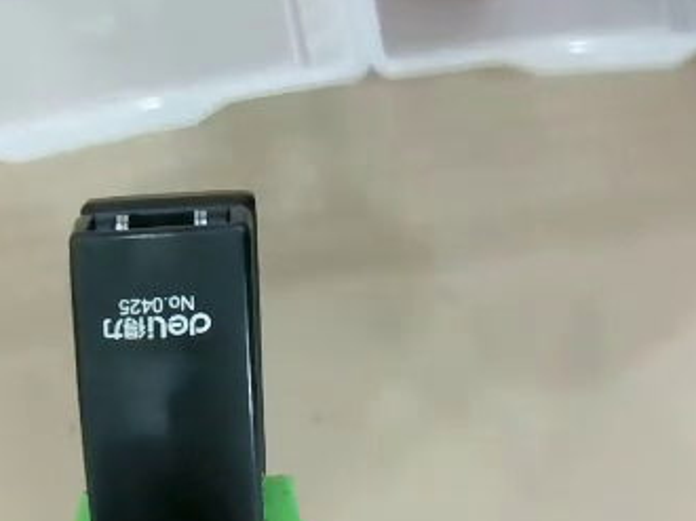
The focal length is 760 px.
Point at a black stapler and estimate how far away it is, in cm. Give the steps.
Location: (171, 458)
Opposite edges: (88, 509), (263, 500)
Size in pixels = sqrt((263 - 88)**2 + (509 - 500)**2) = 175 px
Real size ~ 2.6 cm
Depth = focal length * real size / size in pixels = 760 * 2.6 / 175 = 11.3 cm
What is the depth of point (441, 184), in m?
0.367
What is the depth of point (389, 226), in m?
0.370
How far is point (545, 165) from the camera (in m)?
0.370
